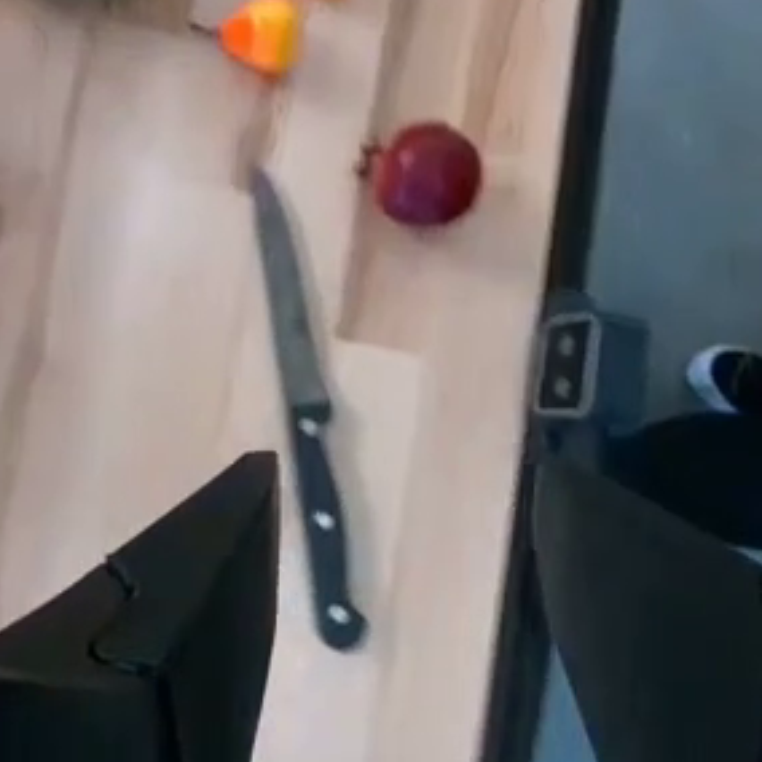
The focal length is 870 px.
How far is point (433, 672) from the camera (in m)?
0.385
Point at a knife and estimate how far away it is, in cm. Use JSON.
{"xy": [301, 387], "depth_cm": 37.8}
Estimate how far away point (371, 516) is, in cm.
38.5
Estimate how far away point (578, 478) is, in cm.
9.4
